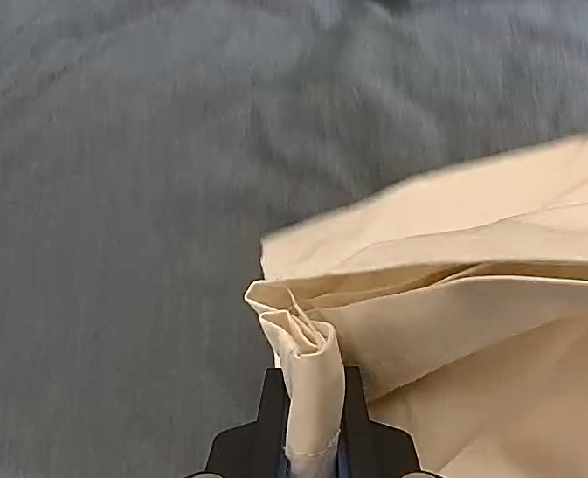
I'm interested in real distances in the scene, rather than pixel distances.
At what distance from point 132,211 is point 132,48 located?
5.89 inches

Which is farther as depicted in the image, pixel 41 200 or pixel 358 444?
pixel 41 200

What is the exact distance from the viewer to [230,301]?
264 mm

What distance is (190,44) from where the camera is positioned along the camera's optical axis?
36.2 cm

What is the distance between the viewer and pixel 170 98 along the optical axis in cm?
34.2

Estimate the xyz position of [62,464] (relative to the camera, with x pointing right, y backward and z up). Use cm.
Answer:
(-12.2, -24.8, -11.7)

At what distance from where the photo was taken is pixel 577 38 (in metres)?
0.28

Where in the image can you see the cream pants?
(578, 379)

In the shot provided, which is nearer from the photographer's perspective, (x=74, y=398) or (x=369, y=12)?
(x=74, y=398)

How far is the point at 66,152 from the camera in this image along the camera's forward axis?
13.66 inches

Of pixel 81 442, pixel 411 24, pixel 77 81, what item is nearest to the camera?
pixel 81 442

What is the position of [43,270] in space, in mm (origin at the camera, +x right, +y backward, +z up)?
(-154, -307, -19)

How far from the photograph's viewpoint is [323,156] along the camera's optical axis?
0.29 metres

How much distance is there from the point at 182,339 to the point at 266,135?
124mm

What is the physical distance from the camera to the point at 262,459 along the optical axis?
0.280 feet

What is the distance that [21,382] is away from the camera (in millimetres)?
276

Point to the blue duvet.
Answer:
(141, 90)

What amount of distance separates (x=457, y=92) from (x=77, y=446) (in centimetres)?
28.3

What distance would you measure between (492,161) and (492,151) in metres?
0.01
